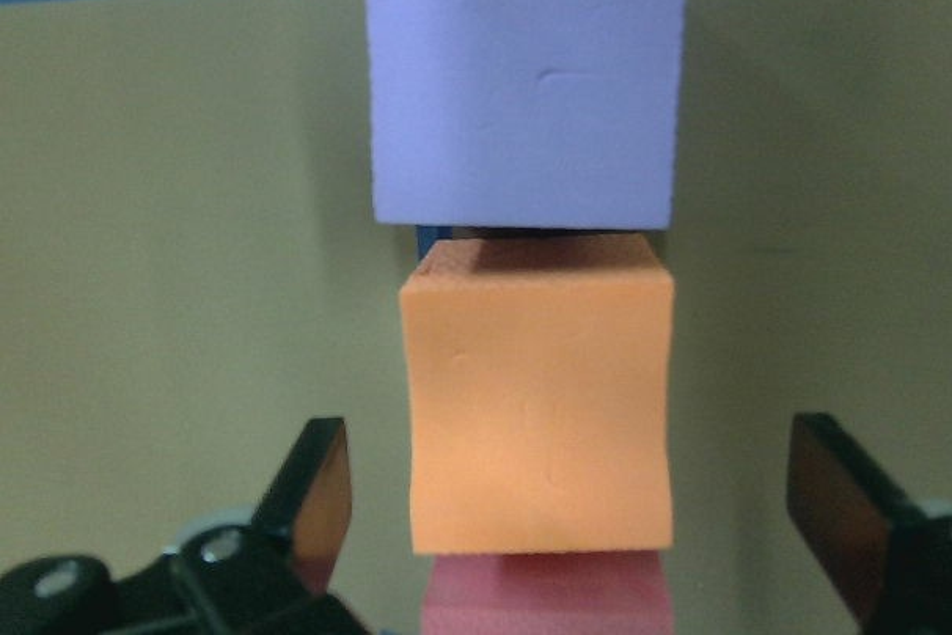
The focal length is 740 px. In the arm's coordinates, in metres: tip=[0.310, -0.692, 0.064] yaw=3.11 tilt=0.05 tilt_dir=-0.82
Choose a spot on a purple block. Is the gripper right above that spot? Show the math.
Purple block: at (528, 69)
Where the gripper would land: (568, 433)
Offset right in the image: about -0.006 m
Offset up in the image: about 0.077 m
Image right, in the arm's axes = (cos(yaw), sin(yaw)) = (cos(3.11), sin(3.11)) = (-1.000, 0.032)
Image up, in the arm's axes = (-sin(yaw), cos(yaw)) = (-0.032, -1.000)
Move = offset right * image right + offset up * image up = -0.006 * (-1.000, 0.032) + 0.077 * (-0.032, -1.000) = (0.004, -0.077) m
New position = tip + move = (0.310, -0.692) + (0.004, -0.077) = (0.314, -0.769) m
Distance to move = sqrt(0.004^2 + (-0.077)^2) = 0.077 m
Lined up (within 0.02 m)? 0.077 >= 0.02, so no
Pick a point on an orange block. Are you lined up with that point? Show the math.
Orange block: at (536, 400)
Where the gripper would land: (568, 433)
Offset right in the image: about -0.006 m
Offset up in the image: about 0.009 m
Image right, in the arm's axes = (cos(yaw), sin(yaw)) = (cos(3.11), sin(3.11)) = (-1.000, 0.032)
Image up, in the arm's axes = (-sin(yaw), cos(yaw)) = (-0.032, -1.000)
Move = offset right * image right + offset up * image up = -0.006 * (-1.000, 0.032) + 0.009 * (-0.032, -1.000) = (0.006, -0.009) m
New position = tip + move = (0.310, -0.692) + (0.006, -0.009) = (0.316, -0.701) m
Distance to move = sqrt(0.006^2 + (-0.009)^2) = 0.011 m
Lined up (within 0.02 m)? 0.011 < 0.02, so yes
